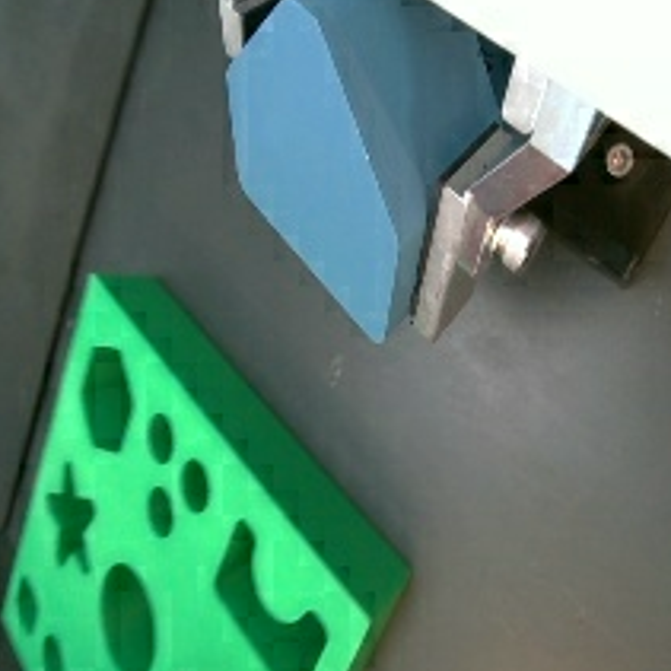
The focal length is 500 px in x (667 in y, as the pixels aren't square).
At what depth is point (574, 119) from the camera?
94 millimetres

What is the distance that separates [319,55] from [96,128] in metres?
0.308

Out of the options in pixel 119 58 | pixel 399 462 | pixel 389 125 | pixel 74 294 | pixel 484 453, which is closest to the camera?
pixel 389 125

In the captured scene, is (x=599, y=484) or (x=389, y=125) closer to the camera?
(x=389, y=125)

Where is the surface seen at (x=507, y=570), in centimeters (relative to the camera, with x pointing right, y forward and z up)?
(7.9, 23.5, -8.1)

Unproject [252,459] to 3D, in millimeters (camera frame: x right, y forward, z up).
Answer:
(-43, 256, -48)

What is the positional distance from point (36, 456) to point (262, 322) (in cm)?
27.4

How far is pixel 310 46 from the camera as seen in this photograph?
11.5 centimetres

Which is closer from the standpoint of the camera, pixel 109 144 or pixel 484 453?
pixel 484 453

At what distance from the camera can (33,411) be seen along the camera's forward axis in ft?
1.403

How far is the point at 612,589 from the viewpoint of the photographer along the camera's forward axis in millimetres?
214

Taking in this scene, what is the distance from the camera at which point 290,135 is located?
0.133m

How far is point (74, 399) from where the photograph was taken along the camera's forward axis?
320 millimetres

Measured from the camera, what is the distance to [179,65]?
13.13 inches

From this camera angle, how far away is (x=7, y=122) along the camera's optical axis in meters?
0.344

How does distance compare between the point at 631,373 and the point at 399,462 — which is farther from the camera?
the point at 399,462

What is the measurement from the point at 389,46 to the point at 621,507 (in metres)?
0.174

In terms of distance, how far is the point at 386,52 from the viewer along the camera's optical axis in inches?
4.74

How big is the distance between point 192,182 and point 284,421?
137mm

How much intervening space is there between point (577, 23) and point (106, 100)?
14.34 inches

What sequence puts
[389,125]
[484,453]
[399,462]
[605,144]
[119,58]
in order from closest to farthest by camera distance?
[389,125]
[605,144]
[484,453]
[399,462]
[119,58]

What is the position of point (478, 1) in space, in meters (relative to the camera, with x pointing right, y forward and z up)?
(0.022, 0.075, 0.038)

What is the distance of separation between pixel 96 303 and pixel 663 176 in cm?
30.0
